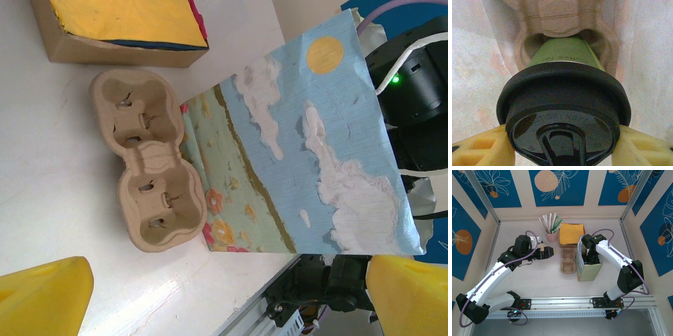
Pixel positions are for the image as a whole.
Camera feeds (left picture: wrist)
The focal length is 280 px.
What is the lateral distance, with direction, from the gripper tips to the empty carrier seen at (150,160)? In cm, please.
8.7 cm left

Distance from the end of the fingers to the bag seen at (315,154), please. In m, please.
0.178 m

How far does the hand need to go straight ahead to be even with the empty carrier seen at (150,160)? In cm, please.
21.6 cm

